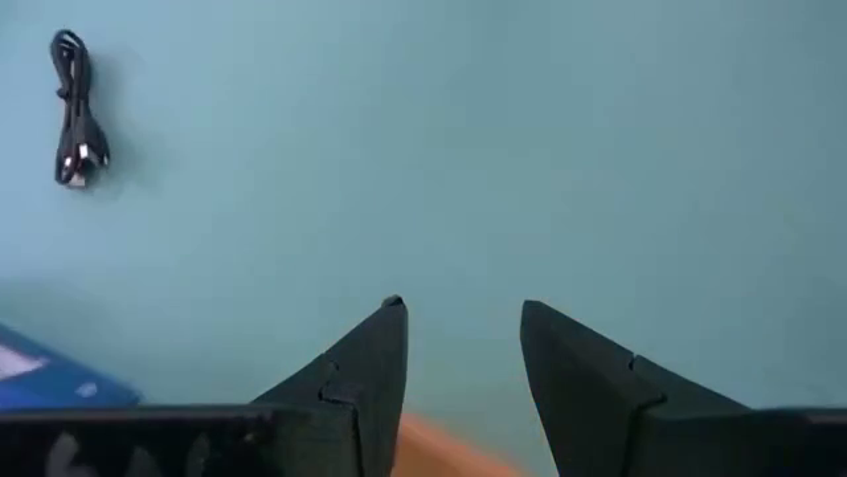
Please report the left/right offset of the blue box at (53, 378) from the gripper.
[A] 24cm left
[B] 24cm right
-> A
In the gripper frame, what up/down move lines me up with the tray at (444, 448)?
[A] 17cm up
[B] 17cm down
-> B
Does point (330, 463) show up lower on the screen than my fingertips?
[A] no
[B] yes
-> B
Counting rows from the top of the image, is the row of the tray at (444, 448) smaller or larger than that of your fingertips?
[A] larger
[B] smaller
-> A
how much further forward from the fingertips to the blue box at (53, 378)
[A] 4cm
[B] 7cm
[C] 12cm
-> C
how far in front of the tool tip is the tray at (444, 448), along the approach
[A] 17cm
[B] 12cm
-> B
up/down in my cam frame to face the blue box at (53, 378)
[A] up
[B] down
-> B
